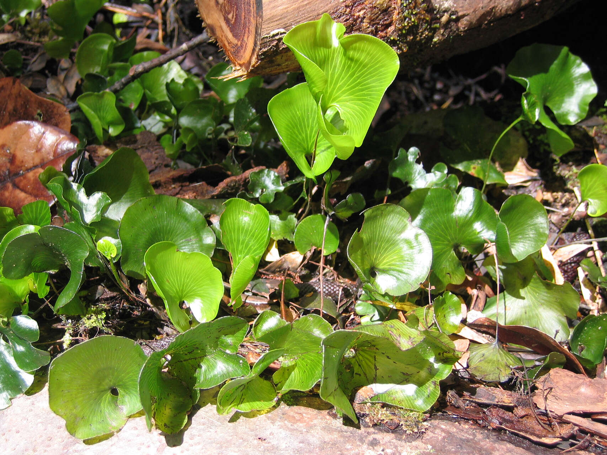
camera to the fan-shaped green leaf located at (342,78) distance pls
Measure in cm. It's 31.6 cm away.
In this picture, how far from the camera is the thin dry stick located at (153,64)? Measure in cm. Depth: 46.7 cm.
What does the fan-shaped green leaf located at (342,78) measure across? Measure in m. It's about 0.074 m across.
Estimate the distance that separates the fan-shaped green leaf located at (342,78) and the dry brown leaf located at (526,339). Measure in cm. Straight line: 21.0 cm.
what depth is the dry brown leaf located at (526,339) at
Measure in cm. The camera is 36.8 cm from the dry brown leaf located at (526,339).
